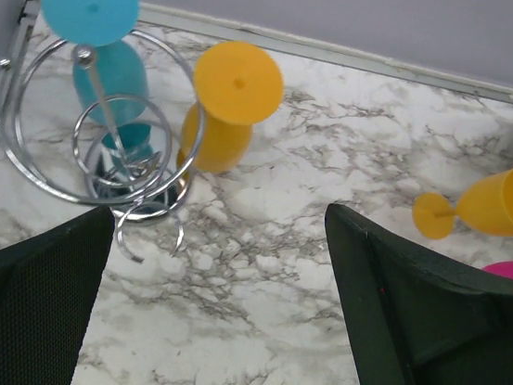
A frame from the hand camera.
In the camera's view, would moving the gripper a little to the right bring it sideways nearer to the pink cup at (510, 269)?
yes

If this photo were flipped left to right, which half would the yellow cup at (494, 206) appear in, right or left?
left

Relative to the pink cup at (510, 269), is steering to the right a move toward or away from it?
toward

